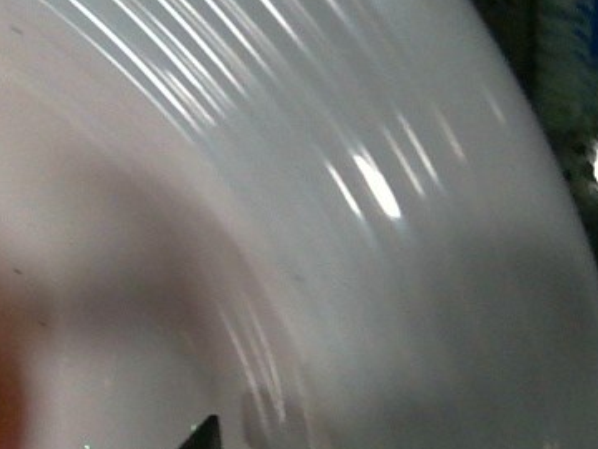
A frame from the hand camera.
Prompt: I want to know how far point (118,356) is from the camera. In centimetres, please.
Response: around 10.5 cm

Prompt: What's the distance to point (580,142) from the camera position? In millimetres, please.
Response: around 81 mm

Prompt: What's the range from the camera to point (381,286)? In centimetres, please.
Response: around 7.5 cm

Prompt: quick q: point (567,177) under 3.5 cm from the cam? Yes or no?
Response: no

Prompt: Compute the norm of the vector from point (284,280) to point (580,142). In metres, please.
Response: around 0.040 m

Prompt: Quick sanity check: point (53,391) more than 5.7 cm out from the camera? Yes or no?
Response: yes

